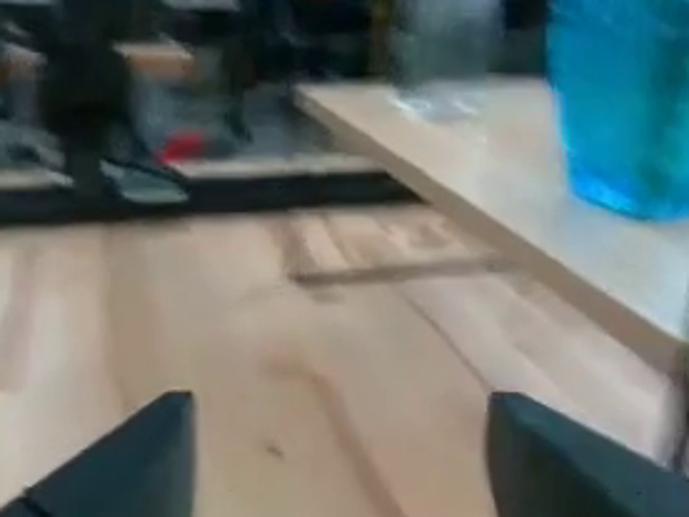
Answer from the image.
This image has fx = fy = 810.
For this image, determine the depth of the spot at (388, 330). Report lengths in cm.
approximately 55.1 centimeters
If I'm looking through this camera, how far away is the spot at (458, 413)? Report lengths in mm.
approximately 464 millimeters
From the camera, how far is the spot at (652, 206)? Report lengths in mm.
approximately 335 millimeters
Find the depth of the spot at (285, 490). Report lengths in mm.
approximately 388 millimeters
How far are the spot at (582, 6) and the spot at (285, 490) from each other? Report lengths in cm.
approximately 24.9 centimeters
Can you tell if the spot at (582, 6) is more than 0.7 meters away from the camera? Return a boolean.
false
